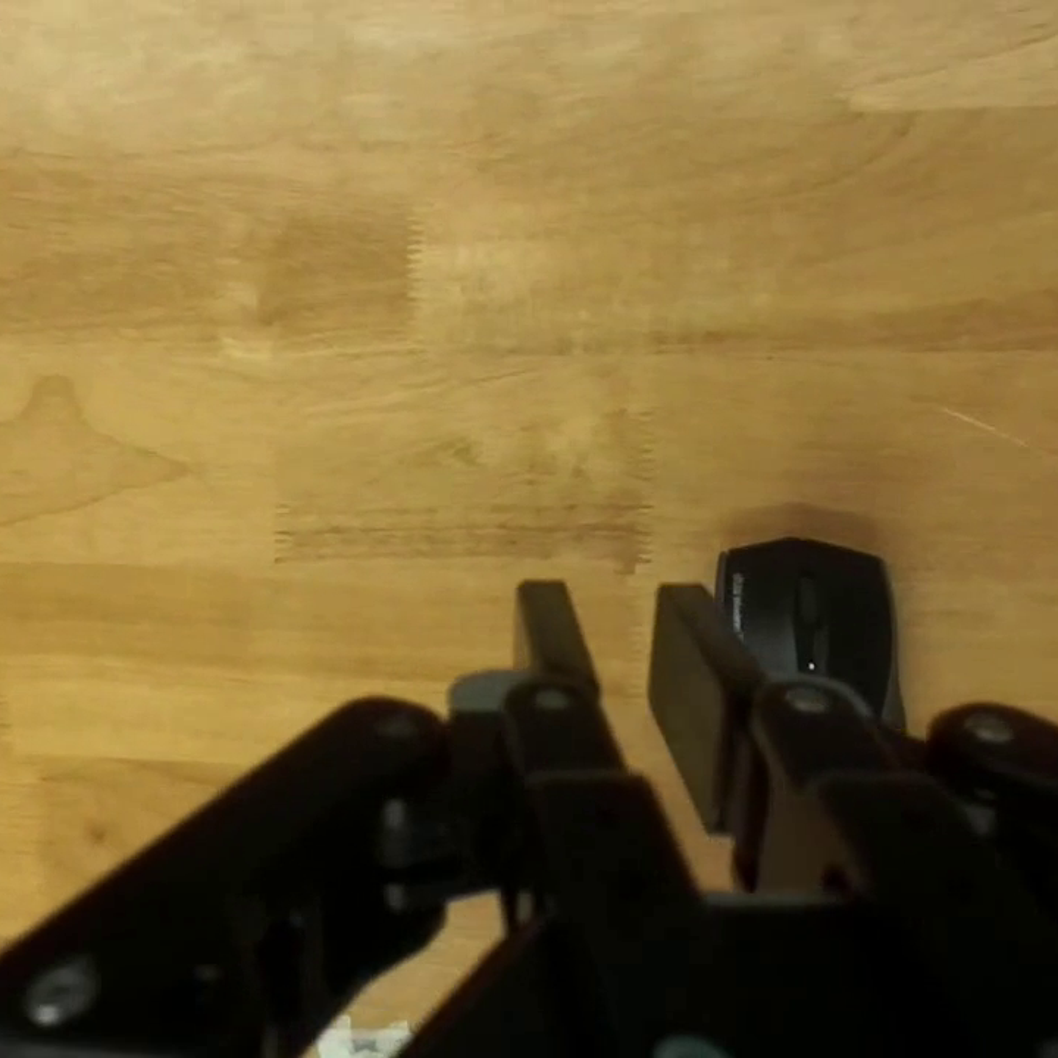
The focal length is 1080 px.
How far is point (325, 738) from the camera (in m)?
0.119
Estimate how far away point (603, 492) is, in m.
0.382
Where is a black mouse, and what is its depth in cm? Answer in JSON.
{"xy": [801, 589], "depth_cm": 34.7}
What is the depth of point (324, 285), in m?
0.386
